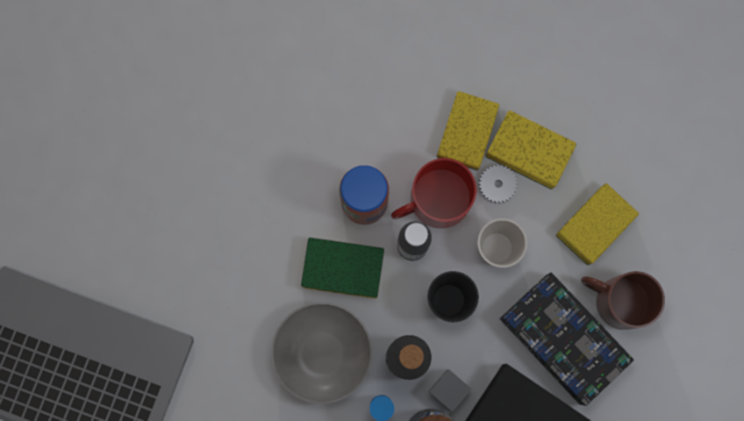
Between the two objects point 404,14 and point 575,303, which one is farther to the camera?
point 404,14

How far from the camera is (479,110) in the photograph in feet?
5.715

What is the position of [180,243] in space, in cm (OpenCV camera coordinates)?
(-28.2, 4.8, 174.4)

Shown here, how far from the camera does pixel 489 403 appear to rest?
5.415 feet

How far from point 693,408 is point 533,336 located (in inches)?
10.39

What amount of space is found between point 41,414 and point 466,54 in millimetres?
812

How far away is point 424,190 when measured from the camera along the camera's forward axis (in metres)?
1.750

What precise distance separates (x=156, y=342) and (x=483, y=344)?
473 mm

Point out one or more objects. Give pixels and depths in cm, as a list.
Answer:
- sponge [468,130]: 173.8 cm
- cylinder [382,408]: 162.5 cm

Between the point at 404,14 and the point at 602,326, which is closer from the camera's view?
the point at 602,326

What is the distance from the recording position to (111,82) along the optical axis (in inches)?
69.89

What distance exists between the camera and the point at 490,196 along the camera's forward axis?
1739mm

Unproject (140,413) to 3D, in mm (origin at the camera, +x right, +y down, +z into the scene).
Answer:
(-331, 291, 1699)

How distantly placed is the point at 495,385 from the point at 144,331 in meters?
0.509

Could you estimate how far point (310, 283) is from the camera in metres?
1.704

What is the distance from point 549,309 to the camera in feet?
5.493

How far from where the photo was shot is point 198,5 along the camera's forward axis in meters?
1.791
